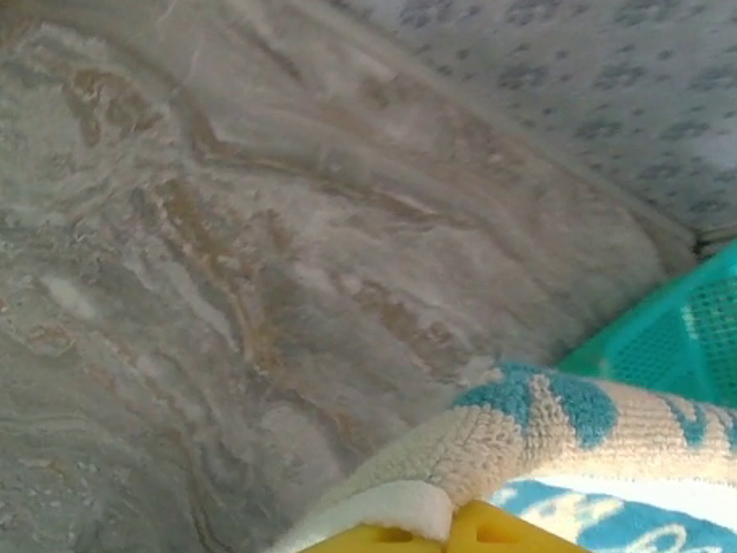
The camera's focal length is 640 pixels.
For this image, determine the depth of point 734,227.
789 mm or so.

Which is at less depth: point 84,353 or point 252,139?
Point 84,353, by the look of it.

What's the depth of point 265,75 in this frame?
Estimated at 468 mm.

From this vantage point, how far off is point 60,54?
Looks like 392 mm.

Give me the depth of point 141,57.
Point 141,57 sits about 418 mm away.

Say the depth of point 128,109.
409 mm or so.

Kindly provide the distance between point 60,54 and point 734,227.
Close to 772 mm.

